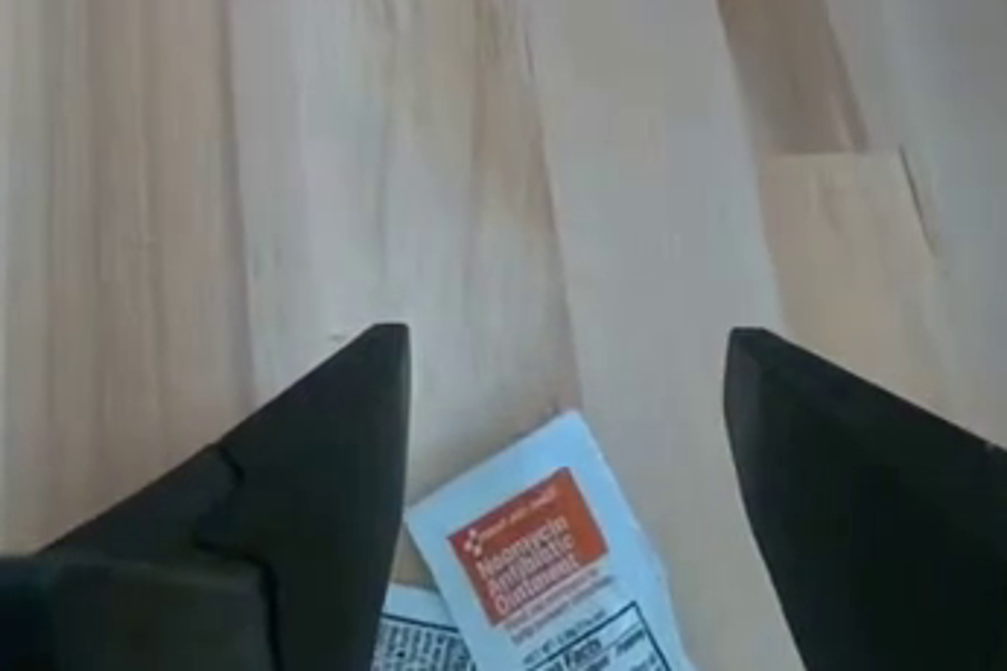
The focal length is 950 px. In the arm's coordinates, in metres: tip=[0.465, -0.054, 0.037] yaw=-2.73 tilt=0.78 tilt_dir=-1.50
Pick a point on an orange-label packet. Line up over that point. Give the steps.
Orange-label packet: pixel (526, 532)
Where the gripper would land: (453, 414)
Gap right in the picture ≈ 0.012 m
Gap up in the picture ≈ -0.017 m
Picture right, in the arm's axes = (cos(yaw), sin(yaw)) = (cos(-2.73), sin(-2.73)) = (-0.916, -0.400)
Picture up, in the arm's axes = (-sin(yaw), cos(yaw)) = (0.400, -0.916)
Move = gap right · picture right + gap up · picture up = 0.012 · (-0.916, -0.400) + (-0.017) · (0.400, -0.916) = (-0.018, 0.011) m
New position = tip + move = (0.465, -0.054) + (-0.018, 0.011) = (0.447, -0.043) m
Distance to move = √((-0.018)² + 0.011²) = 0.021 m
Lined up already (within 0.02 m)? 0.021 ≥ 0.02, so no
